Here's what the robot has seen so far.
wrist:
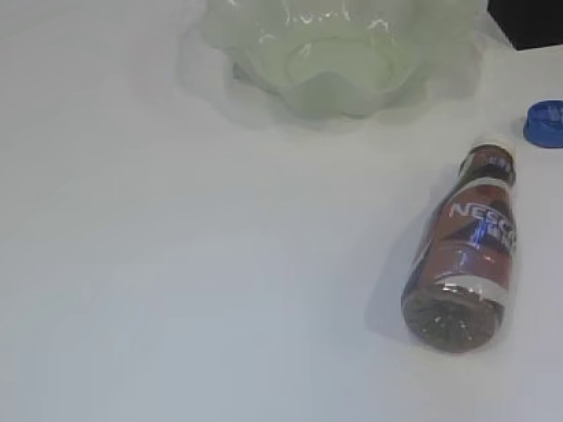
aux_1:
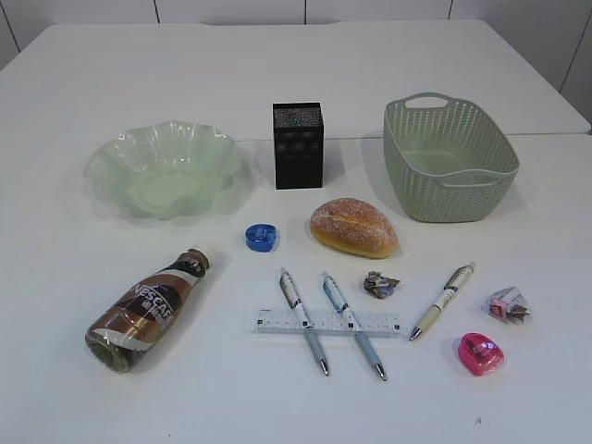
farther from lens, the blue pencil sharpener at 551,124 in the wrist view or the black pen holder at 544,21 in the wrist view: the black pen holder
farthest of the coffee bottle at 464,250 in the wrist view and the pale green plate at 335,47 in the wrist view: the pale green plate
